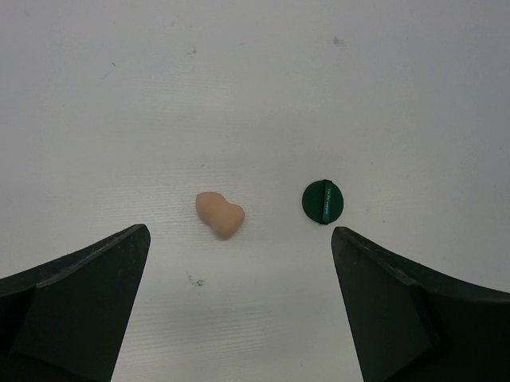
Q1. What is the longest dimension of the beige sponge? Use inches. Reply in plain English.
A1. I'd say 2.1 in.

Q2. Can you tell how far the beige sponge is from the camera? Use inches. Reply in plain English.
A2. Somewhere near 12.5 in.

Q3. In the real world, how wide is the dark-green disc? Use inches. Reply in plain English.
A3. Looks like 1.9 in.

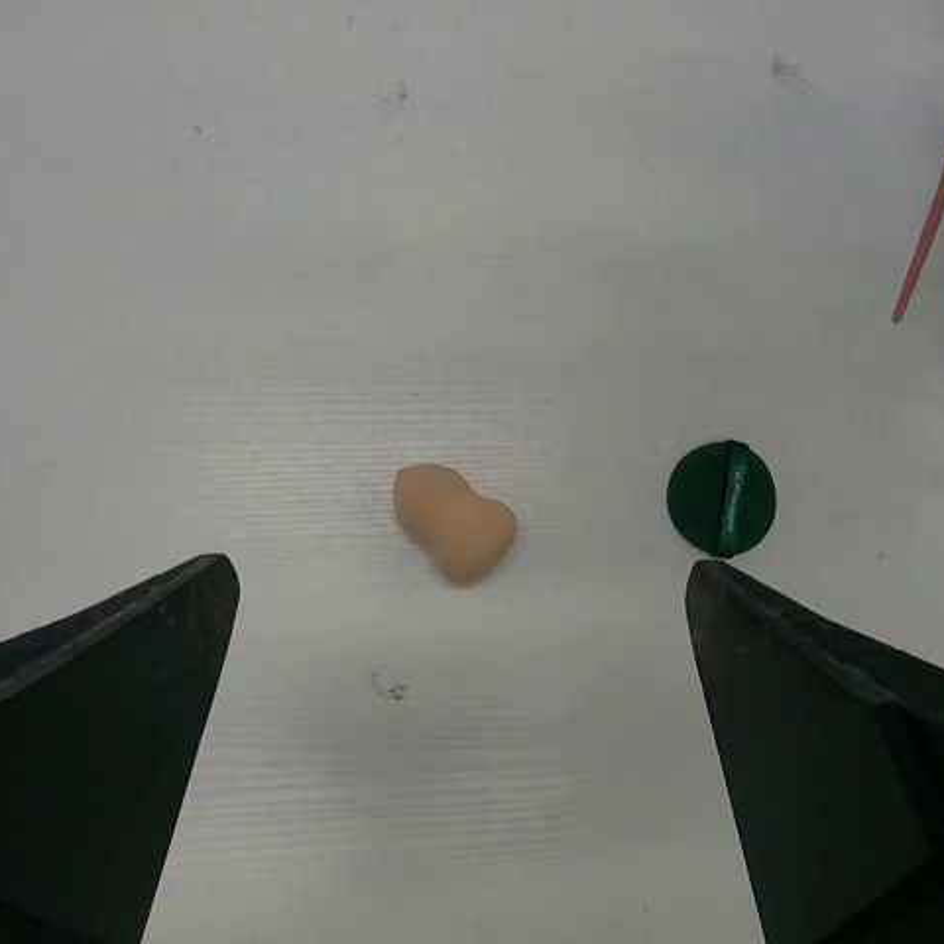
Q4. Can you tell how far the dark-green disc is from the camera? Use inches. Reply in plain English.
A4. Somewhere near 13.6 in.

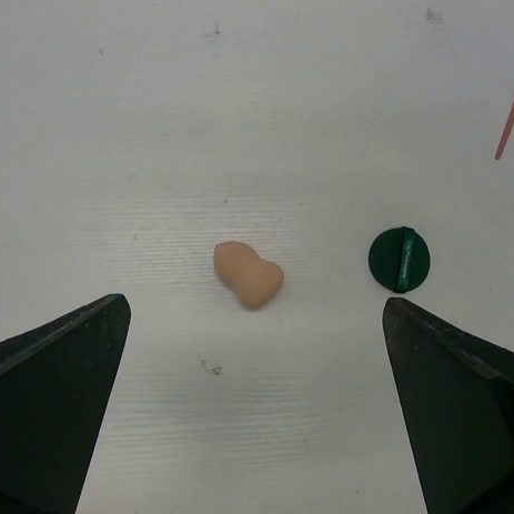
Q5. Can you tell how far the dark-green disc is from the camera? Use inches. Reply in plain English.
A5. Somewhere near 13.6 in.

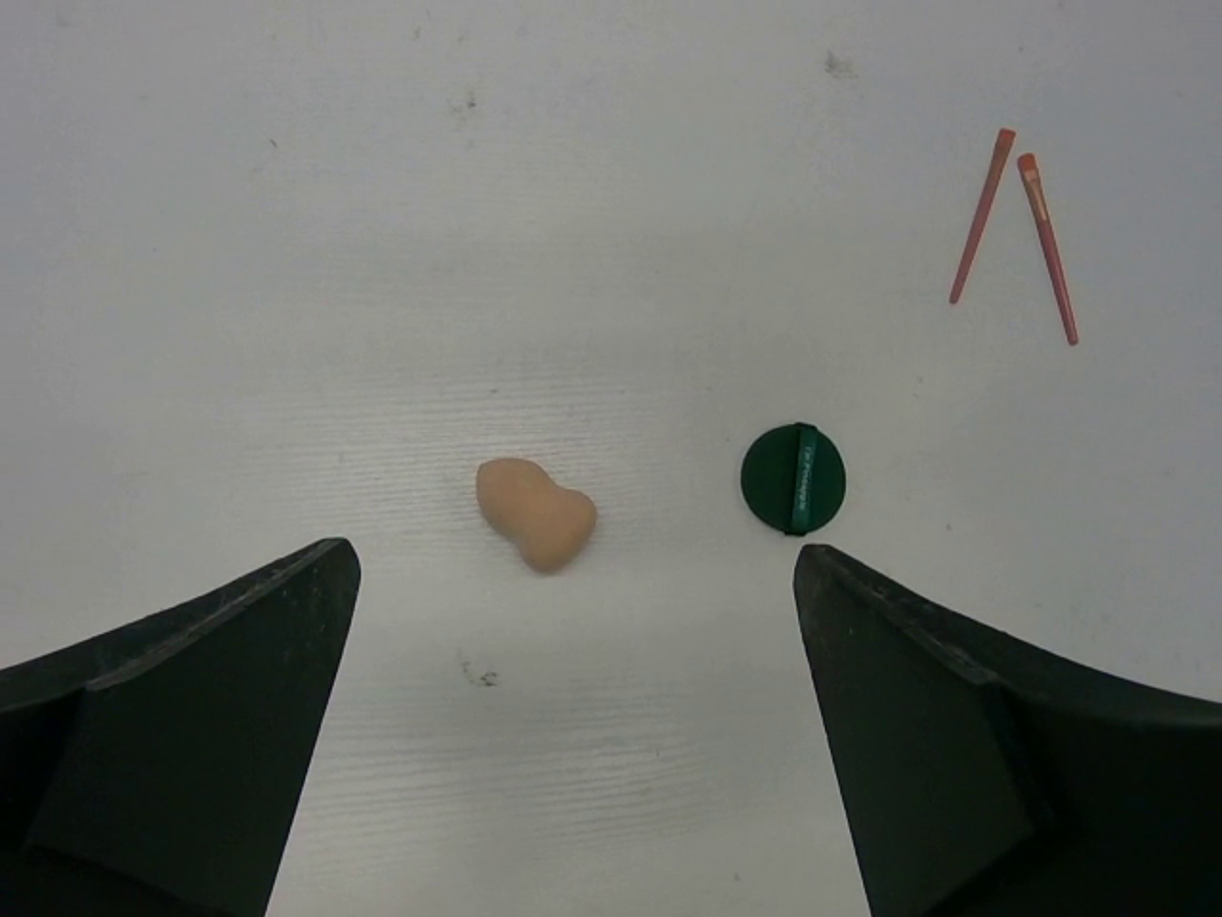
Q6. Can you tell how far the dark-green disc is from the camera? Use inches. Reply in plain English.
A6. Somewhere near 13.8 in.

